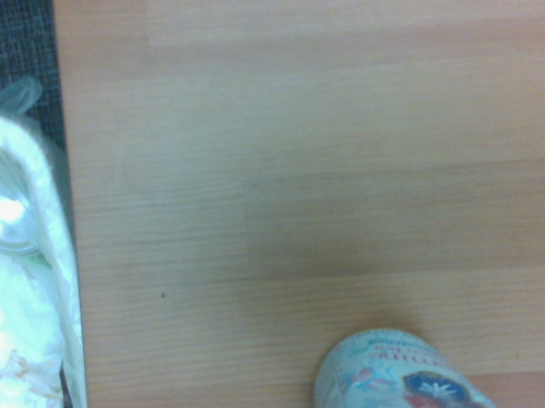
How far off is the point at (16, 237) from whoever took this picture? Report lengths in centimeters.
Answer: approx. 40.0 centimeters
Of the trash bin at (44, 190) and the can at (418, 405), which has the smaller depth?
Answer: the can
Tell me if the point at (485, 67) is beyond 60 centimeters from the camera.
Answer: no
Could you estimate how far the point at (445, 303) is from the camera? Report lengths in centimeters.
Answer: approx. 27.4 centimeters
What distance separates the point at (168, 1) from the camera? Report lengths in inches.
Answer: approx. 10.6 inches
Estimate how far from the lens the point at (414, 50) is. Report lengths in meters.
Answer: approx. 0.270 meters
